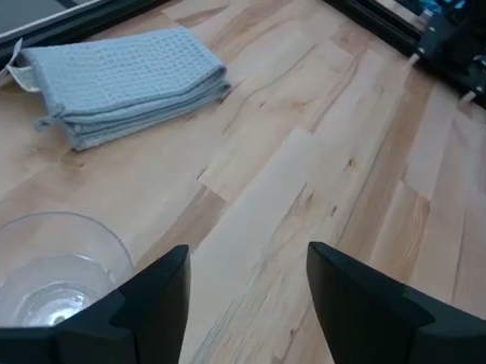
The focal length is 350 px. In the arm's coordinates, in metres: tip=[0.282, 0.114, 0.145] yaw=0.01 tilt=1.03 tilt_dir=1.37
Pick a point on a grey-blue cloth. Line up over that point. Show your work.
Grey-blue cloth: pixel (119, 84)
Going straight down, the gripper lands at: (156, 361)
Error right in the image ≈ -0.063 m
Error up in the image ≈ 0.220 m
Image right, in the arm's axes = (cos(yaw), sin(yaw)) = (cos(0.01), sin(0.01)) = (1.000, 0.010)
Image up, in the arm's axes = (-sin(yaw), cos(yaw)) = (-0.010, 1.000)
Move = error right × image right + error up × image up = -0.063 × (1.000, 0.010) + 0.220 × (-0.010, 1.000) = (-0.065, 0.219) m
Target = tip + move = (0.282, 0.114) + (-0.065, 0.219) = (0.217, 0.333) m
Length of the move = √((-0.065)² + 0.219²) = 0.228 m
Lined up to begin with (within 0.02 m)? 0.228 ≥ 0.02, so no
